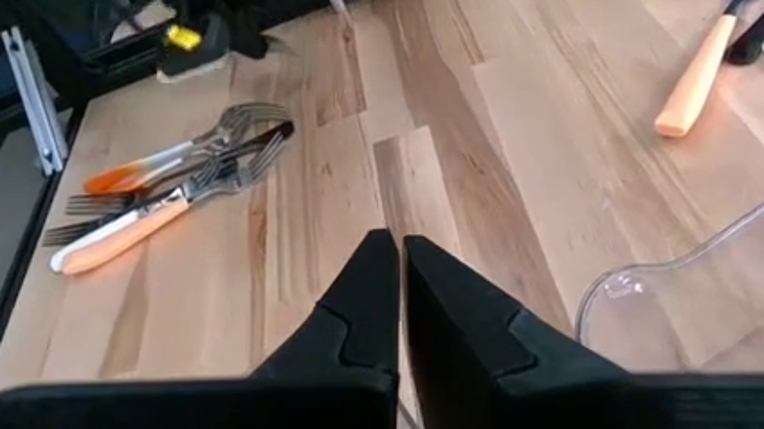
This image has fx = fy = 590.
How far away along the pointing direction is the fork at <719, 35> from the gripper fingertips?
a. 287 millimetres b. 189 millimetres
a
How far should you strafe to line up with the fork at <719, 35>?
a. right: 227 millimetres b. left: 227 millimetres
a
